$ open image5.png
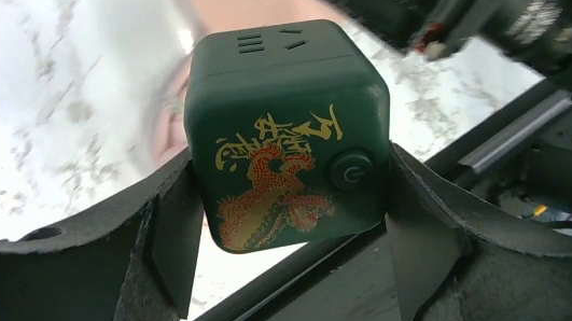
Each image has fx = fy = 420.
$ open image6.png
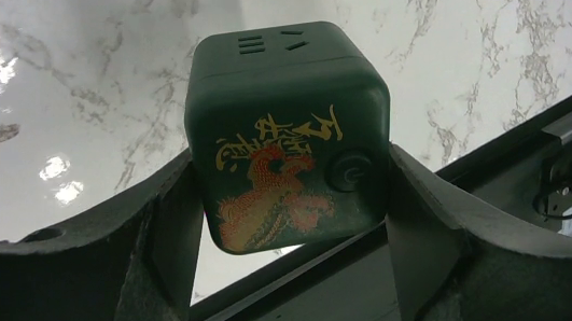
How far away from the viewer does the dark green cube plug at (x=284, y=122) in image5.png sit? About 0.105 m from the camera.
